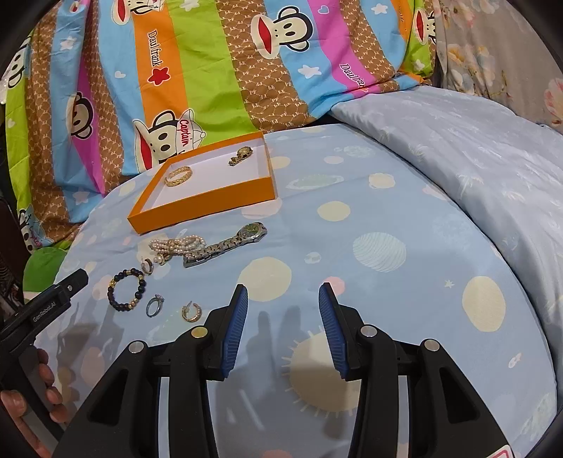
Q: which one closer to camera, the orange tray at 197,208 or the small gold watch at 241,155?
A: The orange tray
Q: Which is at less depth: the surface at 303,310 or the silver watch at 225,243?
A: The surface at 303,310
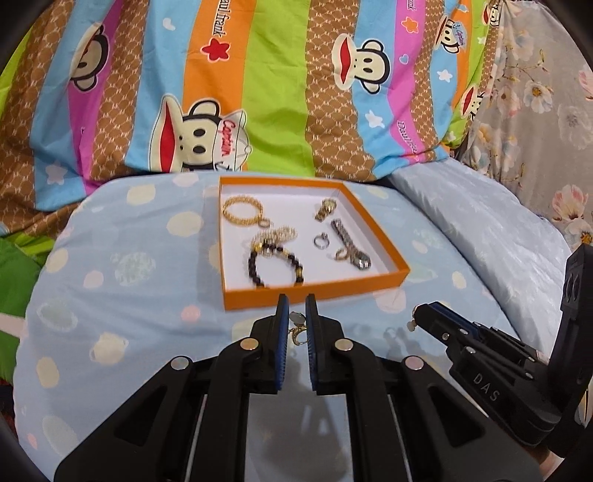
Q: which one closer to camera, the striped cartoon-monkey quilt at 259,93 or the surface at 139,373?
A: The surface at 139,373
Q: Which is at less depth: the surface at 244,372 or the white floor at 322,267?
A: The surface at 244,372
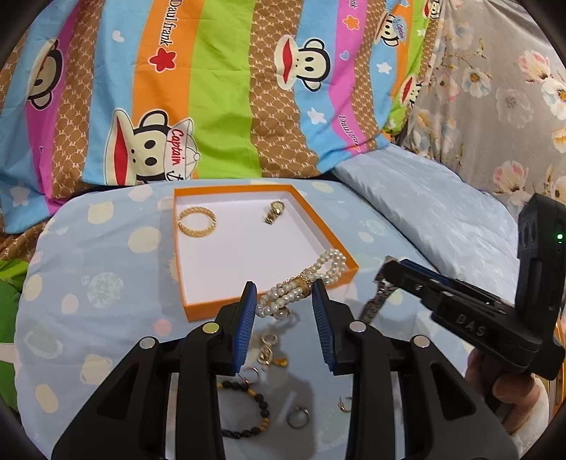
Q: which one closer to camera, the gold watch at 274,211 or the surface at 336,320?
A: The surface at 336,320
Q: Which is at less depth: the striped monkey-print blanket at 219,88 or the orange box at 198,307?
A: The orange box
